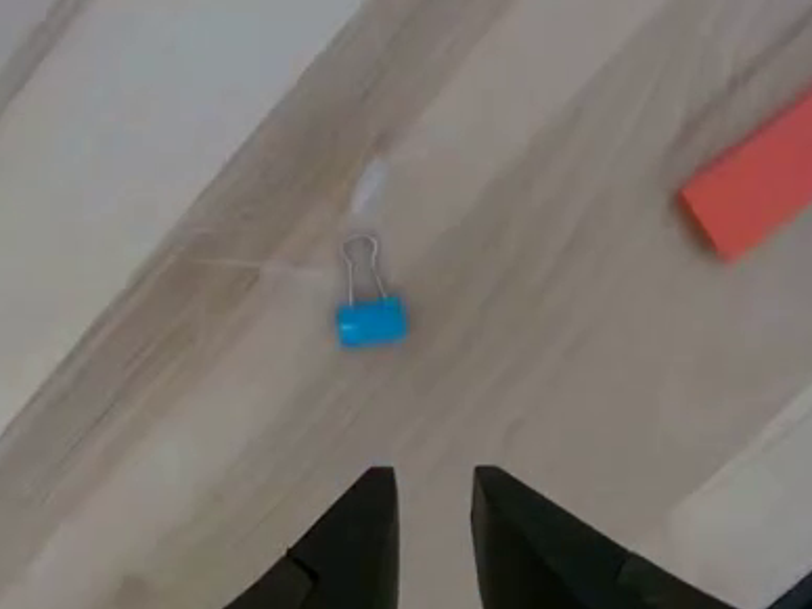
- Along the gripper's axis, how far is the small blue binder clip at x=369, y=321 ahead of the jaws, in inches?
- 2.0 in.
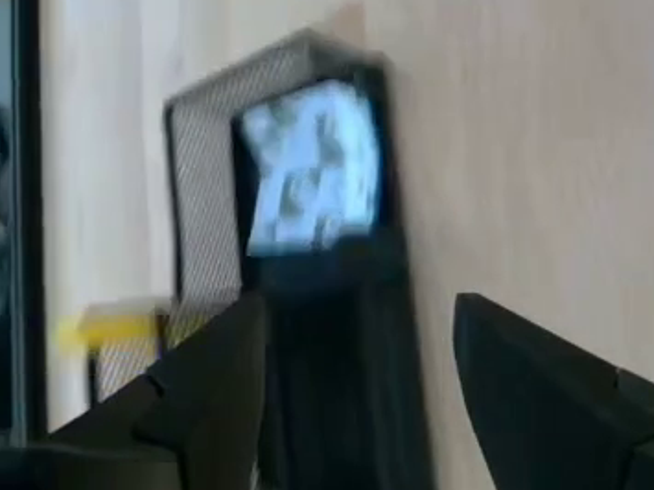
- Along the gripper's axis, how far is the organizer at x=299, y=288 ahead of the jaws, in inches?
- 5.0 in.
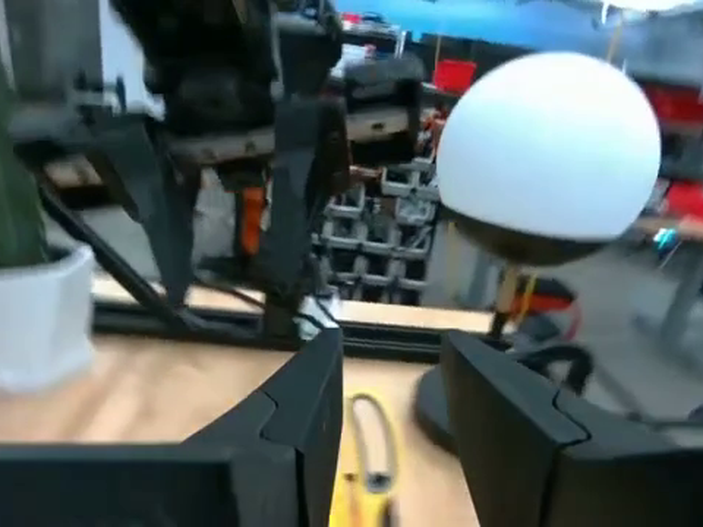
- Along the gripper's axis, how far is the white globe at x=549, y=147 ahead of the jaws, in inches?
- 12.1 in.
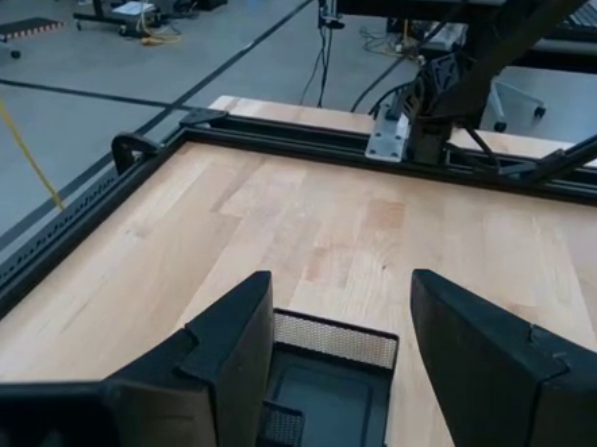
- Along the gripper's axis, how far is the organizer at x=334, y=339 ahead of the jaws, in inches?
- 8.1 in.
